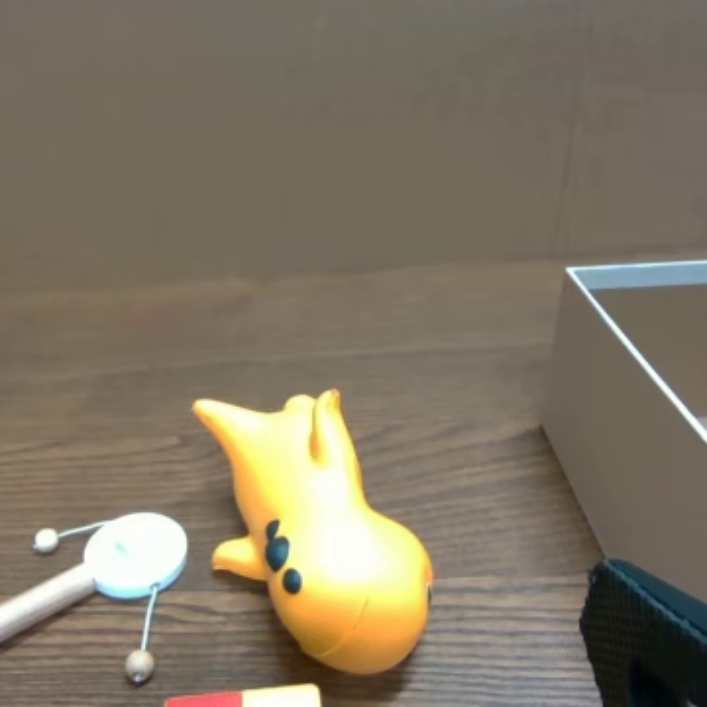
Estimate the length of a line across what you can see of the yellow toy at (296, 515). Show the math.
Real size ≈ 13.7 cm
Endpoints: (236, 407), (381, 670)
Size in the image = √((381 − 236)² + (670 − 407)²) = 300 px
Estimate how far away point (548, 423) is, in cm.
37.1
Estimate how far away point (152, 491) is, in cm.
36.4
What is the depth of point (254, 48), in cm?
51.0
